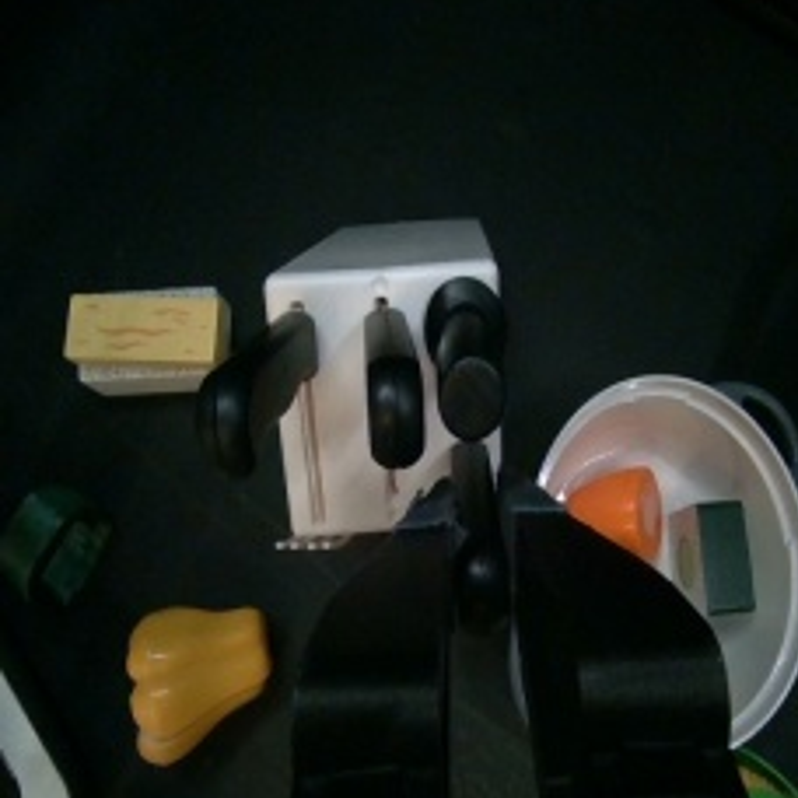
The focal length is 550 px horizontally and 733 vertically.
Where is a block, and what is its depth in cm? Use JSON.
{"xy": [712, 551], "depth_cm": 24.6}
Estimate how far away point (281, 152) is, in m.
0.336
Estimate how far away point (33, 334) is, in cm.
32.4
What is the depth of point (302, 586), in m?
0.288
